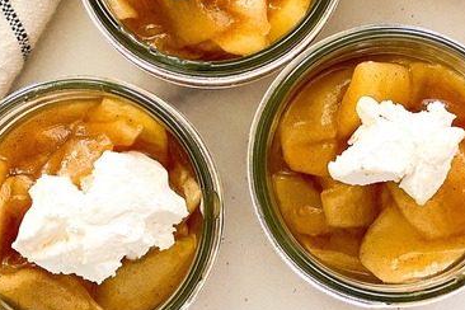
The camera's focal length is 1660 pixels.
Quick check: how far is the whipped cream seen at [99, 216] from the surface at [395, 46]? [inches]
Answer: Estimated: 4.5 in.
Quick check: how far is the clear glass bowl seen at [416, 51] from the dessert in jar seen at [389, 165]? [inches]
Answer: Estimated: 2.2 in.
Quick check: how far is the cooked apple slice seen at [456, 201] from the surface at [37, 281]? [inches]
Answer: Estimated: 5.4 in.
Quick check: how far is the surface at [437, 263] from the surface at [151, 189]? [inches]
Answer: Estimated: 3.7 in.
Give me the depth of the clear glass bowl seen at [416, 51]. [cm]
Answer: Roughly 54.9 cm from the viewpoint.
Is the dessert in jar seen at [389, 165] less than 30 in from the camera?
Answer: yes
